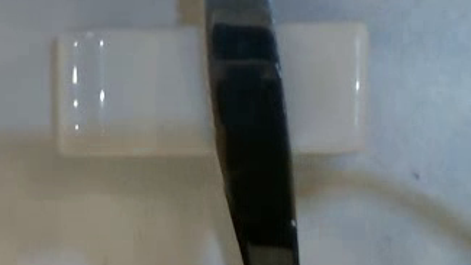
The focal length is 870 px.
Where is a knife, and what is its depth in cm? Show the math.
Pixel: (244, 67)
Endpoints: (222, 172), (290, 164)
Apparent span = √((290 - 222)² + (172 - 164)²) = 68 px
Actual span ≈ 1.6 cm
Depth = focal length × actual span / apparent span = 870 × 1.6 / 68 = 20.5 cm
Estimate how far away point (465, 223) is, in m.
0.217
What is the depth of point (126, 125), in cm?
21.5
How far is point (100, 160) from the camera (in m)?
0.229
